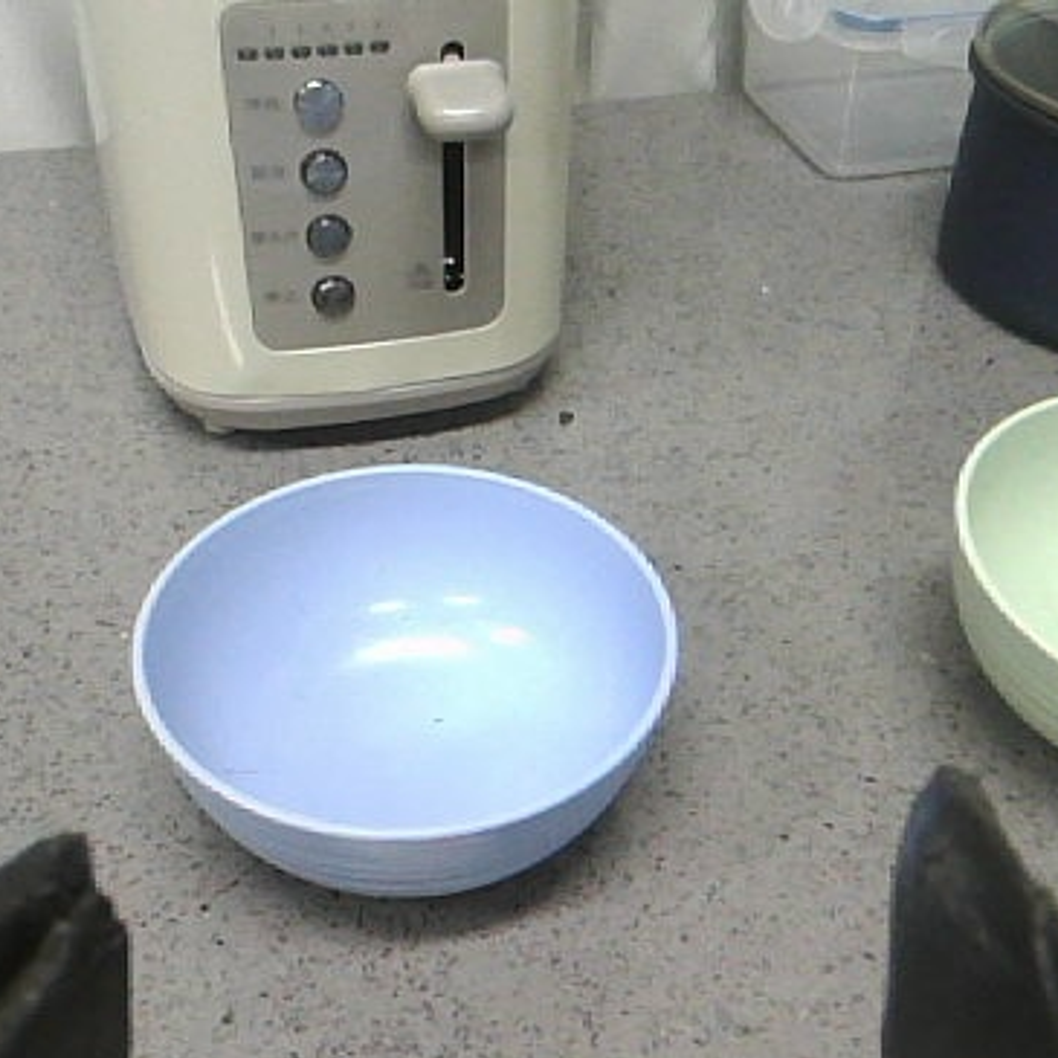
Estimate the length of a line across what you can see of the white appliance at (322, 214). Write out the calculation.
Real size ≈ 14.5 cm
Endpoints: (111, 214), (563, 214)
Apparent size = 563 − 111 = 452 px
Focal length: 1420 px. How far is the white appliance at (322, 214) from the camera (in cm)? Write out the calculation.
Depth = focal length × real size / apparent size = 1420 × 14.5 / 452 = 45.6 cm
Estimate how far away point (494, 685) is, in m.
0.404
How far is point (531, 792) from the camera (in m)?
0.379
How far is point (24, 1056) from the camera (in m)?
0.094
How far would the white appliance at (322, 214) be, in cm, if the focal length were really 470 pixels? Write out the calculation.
Depth = focal length × real size / apparent size = 470 × 14.5 / 452 = 15.1 cm
